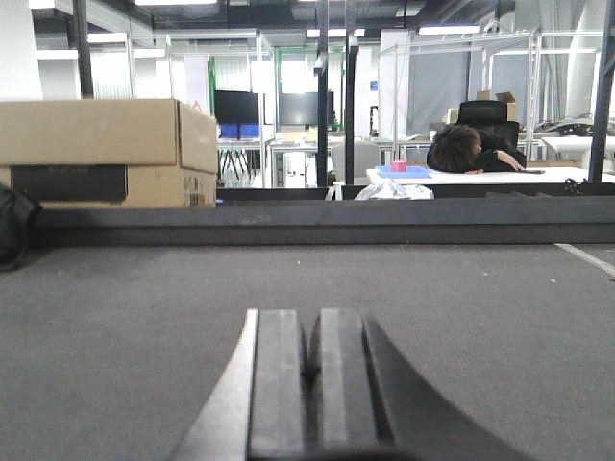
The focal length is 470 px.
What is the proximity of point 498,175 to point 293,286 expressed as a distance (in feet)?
5.171

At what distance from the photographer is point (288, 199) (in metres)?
1.720

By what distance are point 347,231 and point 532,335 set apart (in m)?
0.420

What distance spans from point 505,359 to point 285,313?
0.445 m

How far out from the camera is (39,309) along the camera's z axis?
0.648 meters

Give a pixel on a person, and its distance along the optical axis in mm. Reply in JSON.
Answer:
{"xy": [466, 148], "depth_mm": 2078}

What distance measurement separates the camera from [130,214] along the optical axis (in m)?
0.926

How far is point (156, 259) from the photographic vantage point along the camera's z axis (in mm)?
854

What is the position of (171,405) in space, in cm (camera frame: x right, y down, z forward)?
(-12.0, 16.8, 42.4)

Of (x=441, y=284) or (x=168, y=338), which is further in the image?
(x=441, y=284)

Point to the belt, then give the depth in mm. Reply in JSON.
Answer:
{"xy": [480, 307], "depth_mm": 610}

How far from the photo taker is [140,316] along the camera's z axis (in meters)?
0.615

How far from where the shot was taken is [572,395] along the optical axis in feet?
1.386

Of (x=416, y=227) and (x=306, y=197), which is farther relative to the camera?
(x=306, y=197)

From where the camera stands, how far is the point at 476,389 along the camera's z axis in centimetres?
43.5

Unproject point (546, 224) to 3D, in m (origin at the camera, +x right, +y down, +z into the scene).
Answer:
(0.435, 0.017, 0.878)

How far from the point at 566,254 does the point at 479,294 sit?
0.260 m

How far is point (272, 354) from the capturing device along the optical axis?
96 mm

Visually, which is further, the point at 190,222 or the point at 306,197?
the point at 306,197
